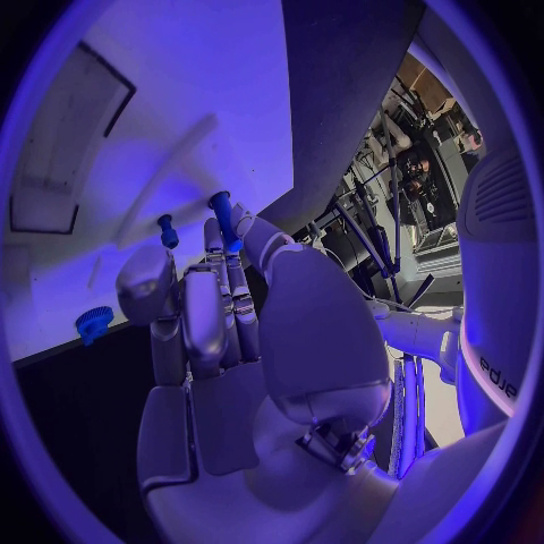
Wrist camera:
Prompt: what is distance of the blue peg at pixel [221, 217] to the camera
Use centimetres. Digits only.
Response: 12

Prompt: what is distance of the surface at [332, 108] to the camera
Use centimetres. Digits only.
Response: 11

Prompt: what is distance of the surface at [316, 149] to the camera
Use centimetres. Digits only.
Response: 16

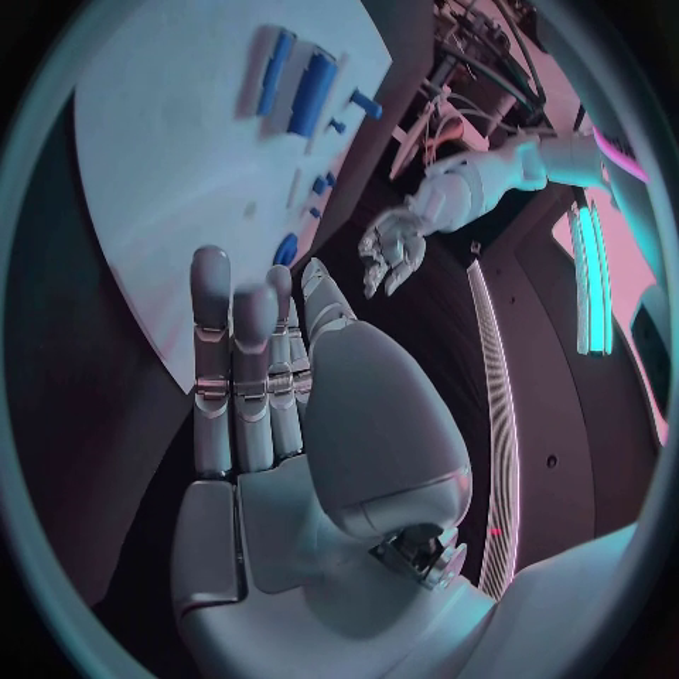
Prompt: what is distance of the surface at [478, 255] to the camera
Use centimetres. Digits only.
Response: 234

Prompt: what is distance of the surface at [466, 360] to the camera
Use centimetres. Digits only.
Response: 150

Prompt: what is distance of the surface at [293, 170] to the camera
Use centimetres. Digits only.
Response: 20

